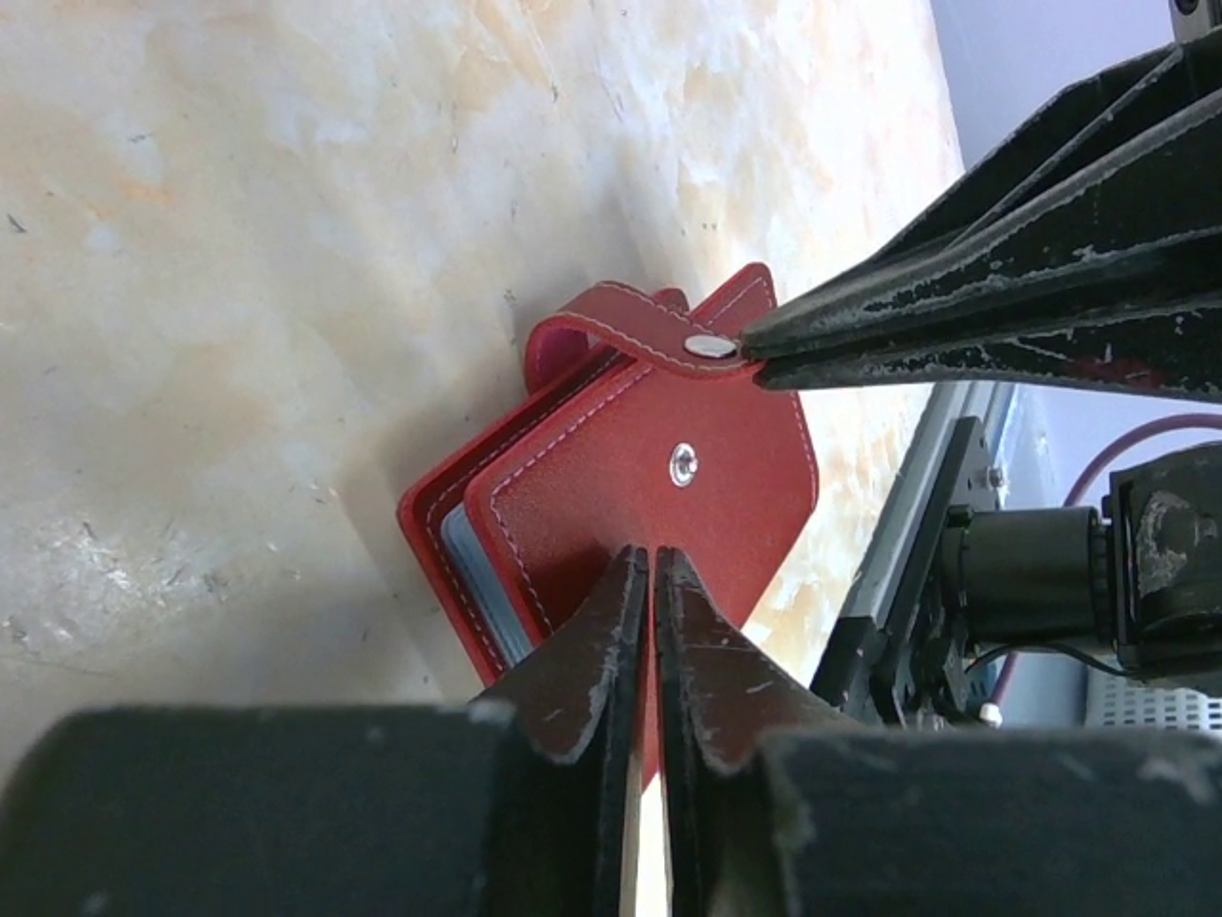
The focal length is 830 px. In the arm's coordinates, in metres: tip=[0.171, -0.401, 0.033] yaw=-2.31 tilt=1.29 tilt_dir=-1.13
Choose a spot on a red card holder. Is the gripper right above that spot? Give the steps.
Red card holder: pixel (575, 482)
Going straight down, the gripper lands at: (547, 572)
Offset right in the image ≈ -0.016 m (measured parallel to the ground, though from here the point appears right of the landing spot)
Offset up in the image ≈ 0.013 m
Image right, in the arm's axes = (cos(yaw), sin(yaw)) = (cos(-2.31), sin(-2.31)) = (-0.674, -0.739)
Image up, in the arm's axes = (-sin(yaw), cos(yaw)) = (0.739, -0.674)
Move = offset right · image right + offset up · image up = -0.016 · (-0.674, -0.739) + 0.013 · (0.739, -0.674) = (0.020, 0.003) m
Target = tip + move = (0.171, -0.401) + (0.020, 0.003) = (0.191, -0.398) m
Distance to move = √(0.020² + 0.003²) = 0.02022 m
Lined up (within 0.02 m)? 0.02022 ≥ 0.02, so no
